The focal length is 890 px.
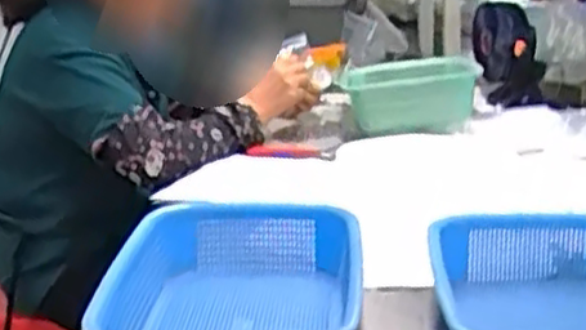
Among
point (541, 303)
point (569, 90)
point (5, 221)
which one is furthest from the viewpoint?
point (569, 90)

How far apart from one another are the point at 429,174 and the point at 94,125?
1.515 feet

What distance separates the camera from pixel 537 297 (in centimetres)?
86.1

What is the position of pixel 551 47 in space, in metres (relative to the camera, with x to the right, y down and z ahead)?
(0.516, -0.235, 1.775)

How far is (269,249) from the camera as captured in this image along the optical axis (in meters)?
0.865

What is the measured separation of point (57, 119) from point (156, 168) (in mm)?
173

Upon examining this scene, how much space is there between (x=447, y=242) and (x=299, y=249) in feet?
0.474

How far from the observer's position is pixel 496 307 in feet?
2.804

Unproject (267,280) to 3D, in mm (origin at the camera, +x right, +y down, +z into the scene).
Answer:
(-25, 112, 862)

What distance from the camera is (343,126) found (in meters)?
1.447

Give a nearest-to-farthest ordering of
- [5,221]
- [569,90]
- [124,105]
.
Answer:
[124,105] → [5,221] → [569,90]

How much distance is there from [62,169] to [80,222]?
0.083 m

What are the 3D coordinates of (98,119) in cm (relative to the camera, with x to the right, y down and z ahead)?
(-26.5, -6.2, 124.4)

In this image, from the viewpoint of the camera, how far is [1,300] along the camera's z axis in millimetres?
1427

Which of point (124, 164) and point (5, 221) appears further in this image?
point (5, 221)

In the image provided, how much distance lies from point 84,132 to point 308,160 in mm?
314

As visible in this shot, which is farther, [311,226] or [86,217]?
[86,217]

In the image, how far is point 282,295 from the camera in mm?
855

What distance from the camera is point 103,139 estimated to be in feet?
4.109

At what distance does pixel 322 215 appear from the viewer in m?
0.853

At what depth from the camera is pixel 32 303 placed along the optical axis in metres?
1.401

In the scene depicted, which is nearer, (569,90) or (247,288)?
(247,288)

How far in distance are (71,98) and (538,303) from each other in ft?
2.367
